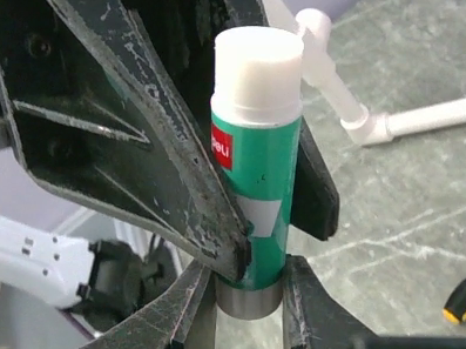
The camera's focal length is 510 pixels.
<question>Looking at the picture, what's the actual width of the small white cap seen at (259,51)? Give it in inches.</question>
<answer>0.7 inches.</answer>
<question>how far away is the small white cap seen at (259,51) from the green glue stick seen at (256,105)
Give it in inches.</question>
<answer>0.4 inches.</answer>
